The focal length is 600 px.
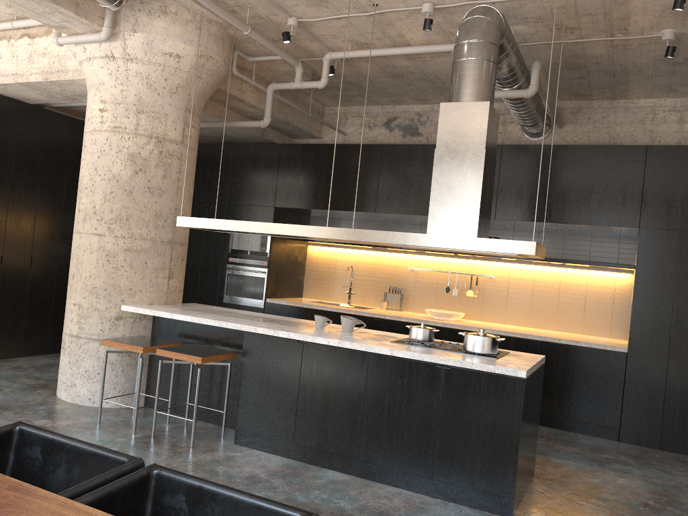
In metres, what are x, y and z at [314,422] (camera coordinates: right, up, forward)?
(-0.22, -1.23, 4.43)

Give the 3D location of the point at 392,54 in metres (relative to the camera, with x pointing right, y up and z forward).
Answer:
(0.48, 2.04, 5.97)

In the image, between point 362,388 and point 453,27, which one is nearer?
point 362,388

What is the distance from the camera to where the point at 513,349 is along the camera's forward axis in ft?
21.4

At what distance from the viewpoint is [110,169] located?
543cm

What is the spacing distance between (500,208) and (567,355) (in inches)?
67.9

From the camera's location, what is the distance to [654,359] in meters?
5.92

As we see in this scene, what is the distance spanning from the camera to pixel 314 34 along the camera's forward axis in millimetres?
6040

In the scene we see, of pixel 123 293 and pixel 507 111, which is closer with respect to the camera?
pixel 123 293

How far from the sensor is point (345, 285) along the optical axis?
8.54 metres

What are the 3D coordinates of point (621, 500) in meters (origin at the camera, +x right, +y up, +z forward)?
(2.03, -1.77, 4.34)

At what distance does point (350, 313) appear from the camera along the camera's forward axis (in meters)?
7.39

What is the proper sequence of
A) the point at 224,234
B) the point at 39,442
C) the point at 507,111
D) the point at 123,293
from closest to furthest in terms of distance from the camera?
the point at 39,442 < the point at 123,293 < the point at 507,111 < the point at 224,234

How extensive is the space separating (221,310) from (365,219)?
3297 mm

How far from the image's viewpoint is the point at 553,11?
4.99 m

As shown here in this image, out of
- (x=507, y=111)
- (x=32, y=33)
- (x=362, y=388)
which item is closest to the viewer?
(x=362, y=388)

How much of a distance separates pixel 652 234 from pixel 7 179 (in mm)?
7048

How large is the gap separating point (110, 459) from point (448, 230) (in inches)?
113

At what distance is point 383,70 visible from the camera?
6923 millimetres

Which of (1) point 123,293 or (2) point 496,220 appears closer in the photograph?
(1) point 123,293

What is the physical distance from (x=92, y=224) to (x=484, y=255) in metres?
4.44

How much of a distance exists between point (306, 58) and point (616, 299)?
4567mm

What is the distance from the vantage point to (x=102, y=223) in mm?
5422
